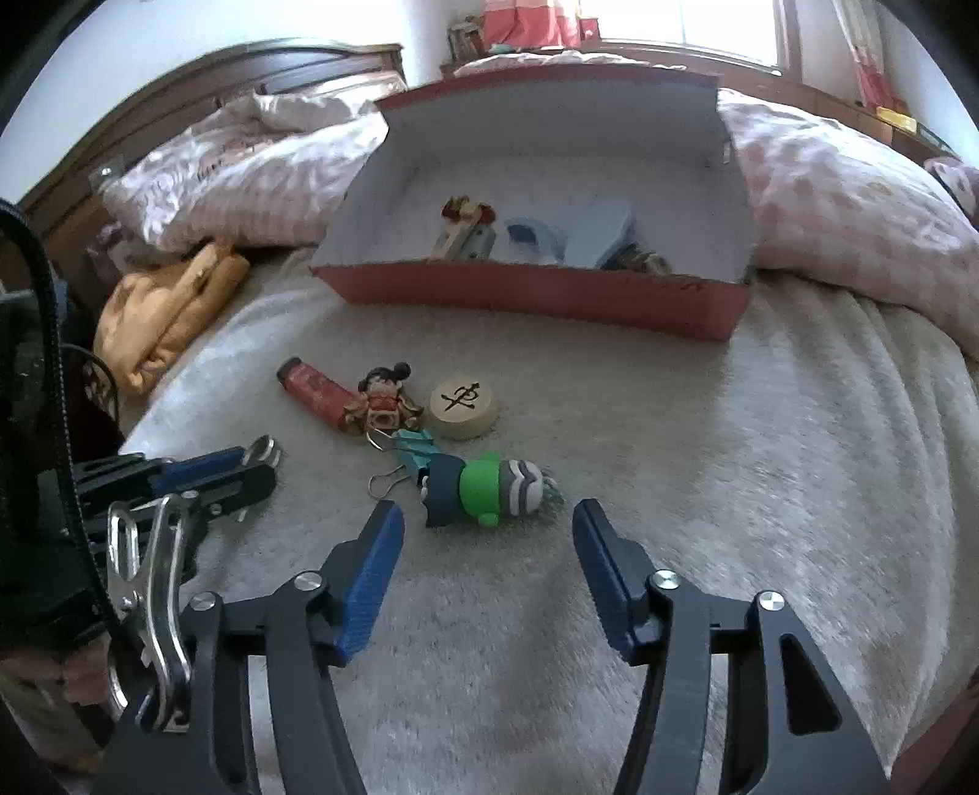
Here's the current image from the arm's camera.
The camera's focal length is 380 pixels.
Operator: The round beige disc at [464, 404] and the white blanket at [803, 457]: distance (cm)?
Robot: about 16.2 cm
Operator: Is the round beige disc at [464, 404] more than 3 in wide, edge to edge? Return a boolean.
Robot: false
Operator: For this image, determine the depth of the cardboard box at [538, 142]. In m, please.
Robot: about 0.254 m
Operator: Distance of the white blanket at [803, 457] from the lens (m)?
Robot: about 0.127 m
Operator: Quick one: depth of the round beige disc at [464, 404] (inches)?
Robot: about 6.5 in
